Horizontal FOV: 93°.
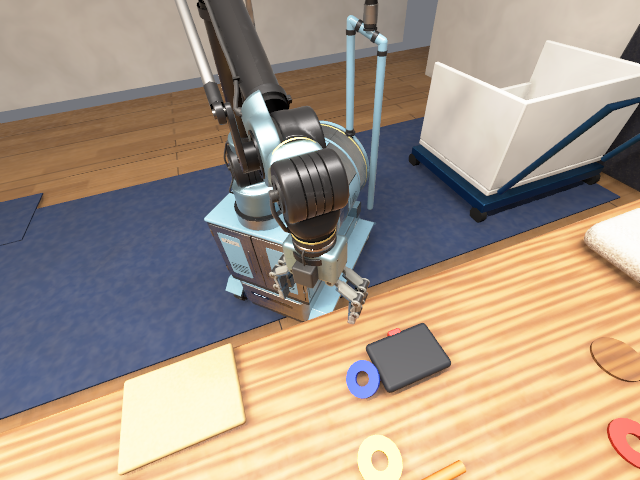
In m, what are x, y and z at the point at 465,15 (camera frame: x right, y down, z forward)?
(1.409, -2.174, 2.955)

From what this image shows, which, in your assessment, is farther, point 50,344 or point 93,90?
point 93,90

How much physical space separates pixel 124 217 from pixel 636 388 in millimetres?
2488

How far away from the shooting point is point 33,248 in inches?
75.96

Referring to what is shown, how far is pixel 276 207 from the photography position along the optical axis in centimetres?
101.3

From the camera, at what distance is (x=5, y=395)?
1.30 m

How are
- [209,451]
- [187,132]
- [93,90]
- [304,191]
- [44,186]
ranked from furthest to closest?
1. [93,90]
2. [187,132]
3. [44,186]
4. [209,451]
5. [304,191]

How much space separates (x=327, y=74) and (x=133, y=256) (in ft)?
10.77

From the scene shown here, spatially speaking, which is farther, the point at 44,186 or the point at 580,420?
the point at 44,186

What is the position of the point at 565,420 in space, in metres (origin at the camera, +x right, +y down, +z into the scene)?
(0.396, 0.291, 0.492)

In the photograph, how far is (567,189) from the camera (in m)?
2.05

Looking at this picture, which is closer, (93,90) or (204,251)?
(204,251)

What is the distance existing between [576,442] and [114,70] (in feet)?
16.41

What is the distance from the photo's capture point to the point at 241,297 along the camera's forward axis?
4.955 ft

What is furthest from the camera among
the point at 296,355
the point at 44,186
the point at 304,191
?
the point at 44,186

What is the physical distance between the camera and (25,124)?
3.33m

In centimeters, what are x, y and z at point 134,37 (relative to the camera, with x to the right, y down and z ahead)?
(-219.6, -239.8, 361.2)

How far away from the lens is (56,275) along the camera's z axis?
5.777ft

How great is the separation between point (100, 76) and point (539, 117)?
4.60 meters

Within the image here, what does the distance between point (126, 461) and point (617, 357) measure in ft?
2.79

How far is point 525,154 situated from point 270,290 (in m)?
1.52

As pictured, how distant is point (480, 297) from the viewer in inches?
25.88

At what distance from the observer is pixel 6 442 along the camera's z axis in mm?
513
